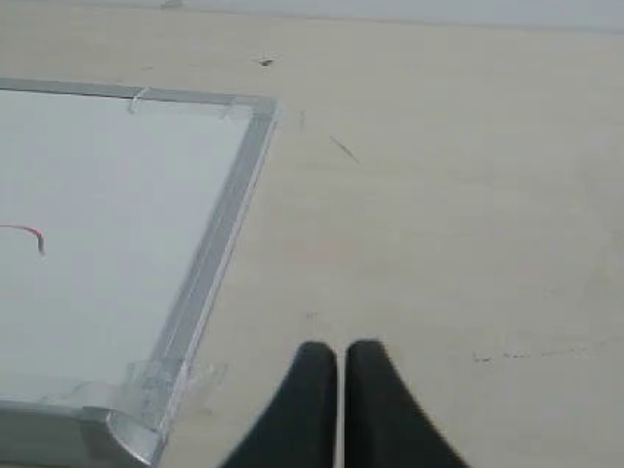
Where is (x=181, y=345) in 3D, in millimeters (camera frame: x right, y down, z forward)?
(-59, 51, 339)

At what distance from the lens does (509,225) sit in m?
0.411

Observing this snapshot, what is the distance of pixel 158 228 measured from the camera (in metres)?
0.407

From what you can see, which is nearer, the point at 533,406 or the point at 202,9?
the point at 533,406

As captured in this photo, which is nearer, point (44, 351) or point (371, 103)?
point (44, 351)

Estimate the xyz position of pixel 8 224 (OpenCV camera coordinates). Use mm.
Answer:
(-167, -6, 412)

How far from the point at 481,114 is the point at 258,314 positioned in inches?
9.53

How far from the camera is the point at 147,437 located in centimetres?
29.5

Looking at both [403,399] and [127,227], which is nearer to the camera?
[403,399]

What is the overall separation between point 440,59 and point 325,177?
19.0 cm

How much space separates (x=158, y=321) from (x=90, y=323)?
0.031 metres

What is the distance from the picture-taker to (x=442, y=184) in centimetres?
44.4

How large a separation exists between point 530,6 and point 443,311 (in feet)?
1.206

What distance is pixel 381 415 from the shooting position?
9.2cm

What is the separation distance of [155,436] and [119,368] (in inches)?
1.65

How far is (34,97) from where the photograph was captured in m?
0.517

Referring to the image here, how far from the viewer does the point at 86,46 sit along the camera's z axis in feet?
1.988

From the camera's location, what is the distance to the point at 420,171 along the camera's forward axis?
0.455m

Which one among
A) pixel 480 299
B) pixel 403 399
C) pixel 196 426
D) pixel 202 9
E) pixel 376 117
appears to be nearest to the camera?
pixel 403 399

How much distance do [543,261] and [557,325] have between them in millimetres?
46

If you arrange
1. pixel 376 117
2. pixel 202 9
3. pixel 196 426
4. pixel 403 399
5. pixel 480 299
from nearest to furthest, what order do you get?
pixel 403 399, pixel 196 426, pixel 480 299, pixel 376 117, pixel 202 9

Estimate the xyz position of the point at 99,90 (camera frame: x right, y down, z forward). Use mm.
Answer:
(-151, -102, 523)

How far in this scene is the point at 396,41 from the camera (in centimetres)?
60.6
